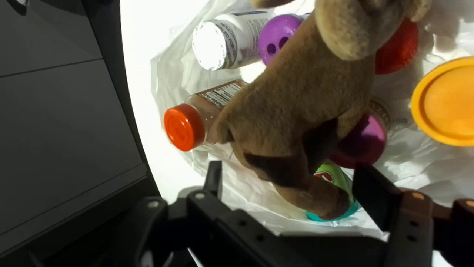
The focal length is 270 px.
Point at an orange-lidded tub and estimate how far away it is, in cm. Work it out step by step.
Pixel: (448, 102)
Opposite edges: (441, 64), (441, 142)
Span in the image = 142 − 64 = 78 px
Actual span ≈ 4.6 cm
Depth = focal length × actual span / span in the image = 270 × 4.6 / 78 = 15.9 cm
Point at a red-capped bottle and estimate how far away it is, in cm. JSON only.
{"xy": [184, 127], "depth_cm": 24.8}
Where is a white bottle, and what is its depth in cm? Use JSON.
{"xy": [237, 40], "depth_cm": 21.6}
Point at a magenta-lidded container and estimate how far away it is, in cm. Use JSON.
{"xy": [370, 137], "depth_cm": 19.3}
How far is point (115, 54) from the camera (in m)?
2.040
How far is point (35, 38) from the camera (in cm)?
178.6
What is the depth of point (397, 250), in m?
0.078
